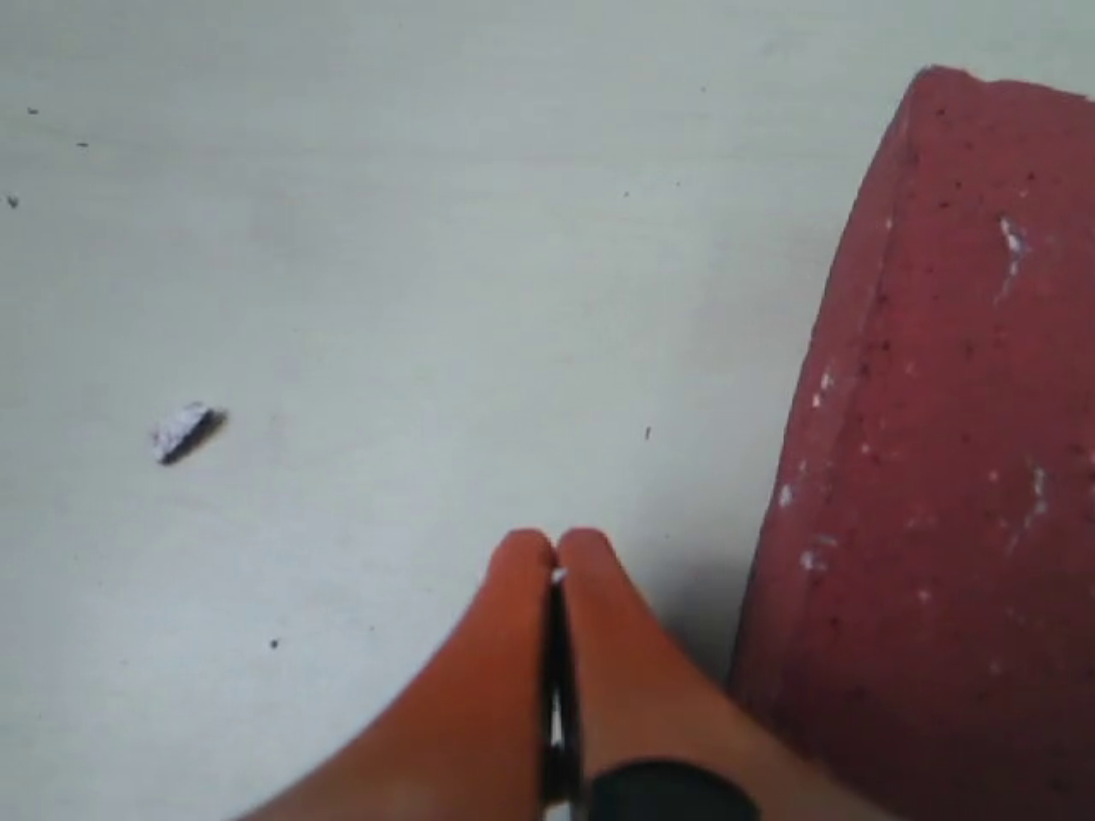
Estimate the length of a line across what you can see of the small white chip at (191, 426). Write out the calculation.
Actual size ≈ 1.5 cm
Endpoints: (154, 455), (215, 408)
Size in pixels = sqrt((215 - 154)^2 + (455 - 408)^2) = 77 px
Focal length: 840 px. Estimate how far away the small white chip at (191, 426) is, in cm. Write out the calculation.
Depth = focal length * actual size / size in pixels = 840 * 1.5 / 77 = 16.4 cm
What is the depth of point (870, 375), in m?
0.116
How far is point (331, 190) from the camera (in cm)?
19.8
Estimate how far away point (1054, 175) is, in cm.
12.3
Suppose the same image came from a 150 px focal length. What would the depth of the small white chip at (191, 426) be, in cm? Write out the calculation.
Depth = focal length * actual size / size in pixels = 150 * 1.5 / 77 = 2.9 cm
